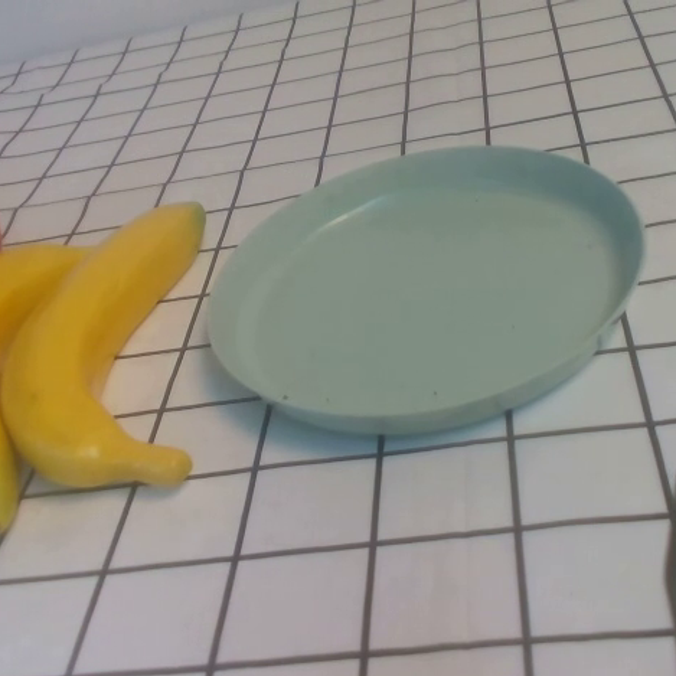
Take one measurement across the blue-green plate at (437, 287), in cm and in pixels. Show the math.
Actual size ~ 19.3 cm
Opposite edges: (209, 331), (642, 253)
Apparent size = sqrt((642 - 209)**2 + (331 - 253)**2) = 440 px
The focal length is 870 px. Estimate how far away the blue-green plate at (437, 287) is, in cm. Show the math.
Depth = focal length * actual size / apparent size = 870 * 19.3 / 440 = 38.2 cm
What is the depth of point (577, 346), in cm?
35.6
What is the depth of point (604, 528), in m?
0.291
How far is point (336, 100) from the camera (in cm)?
60.0
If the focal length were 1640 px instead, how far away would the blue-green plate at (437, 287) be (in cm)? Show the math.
Depth = focal length * actual size / apparent size = 1640 * 19.3 / 440 = 71.9 cm
